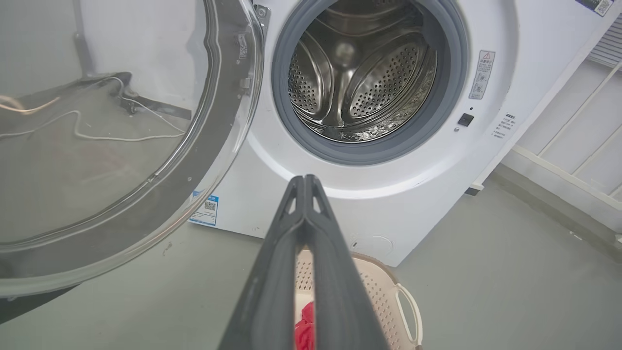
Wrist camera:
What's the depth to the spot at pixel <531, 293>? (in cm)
80.1 centimetres.
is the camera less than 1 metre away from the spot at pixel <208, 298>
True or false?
True.
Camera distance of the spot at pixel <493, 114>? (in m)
0.429 metres.
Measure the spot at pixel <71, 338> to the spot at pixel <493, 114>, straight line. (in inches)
34.0 inches.
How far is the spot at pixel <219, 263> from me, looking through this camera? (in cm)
59.0 centimetres.
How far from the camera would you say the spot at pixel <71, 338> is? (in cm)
40.0 centimetres.
